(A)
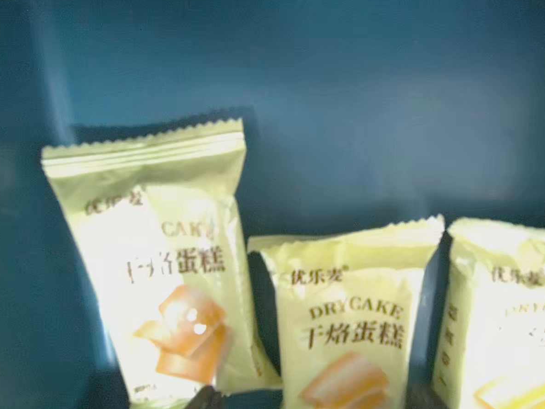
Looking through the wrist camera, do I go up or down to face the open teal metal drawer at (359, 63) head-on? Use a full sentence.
In image space, the end effector points at the open teal metal drawer at (359, 63) after moving up.
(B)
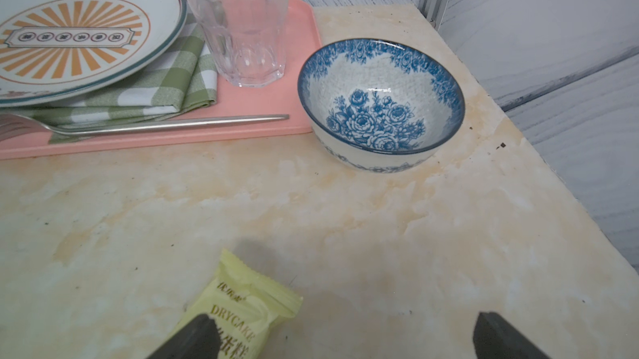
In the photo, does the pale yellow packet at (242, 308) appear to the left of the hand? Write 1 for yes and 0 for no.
1
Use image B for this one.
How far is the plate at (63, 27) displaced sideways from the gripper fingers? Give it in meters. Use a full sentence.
The left-right offset of the plate at (63, 27) with respect to the end effector is 0.269 m left.
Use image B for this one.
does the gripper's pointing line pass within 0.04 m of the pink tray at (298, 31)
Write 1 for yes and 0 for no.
0
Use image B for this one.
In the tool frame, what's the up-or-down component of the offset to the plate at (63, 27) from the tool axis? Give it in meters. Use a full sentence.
In the gripper frame, the vertical correction needed to align with the plate at (63, 27) is 0.076 m up.
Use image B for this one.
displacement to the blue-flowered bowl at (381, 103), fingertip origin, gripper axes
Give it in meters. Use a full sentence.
I can touch the blue-flowered bowl at (381, 103) with my fingertips by moving 0.021 m right, 0.023 m up and 0.162 m forward.
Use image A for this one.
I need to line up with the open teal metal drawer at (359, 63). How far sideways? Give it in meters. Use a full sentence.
The lateral shift required before the jaws line up with the open teal metal drawer at (359, 63) is 0.008 m right.
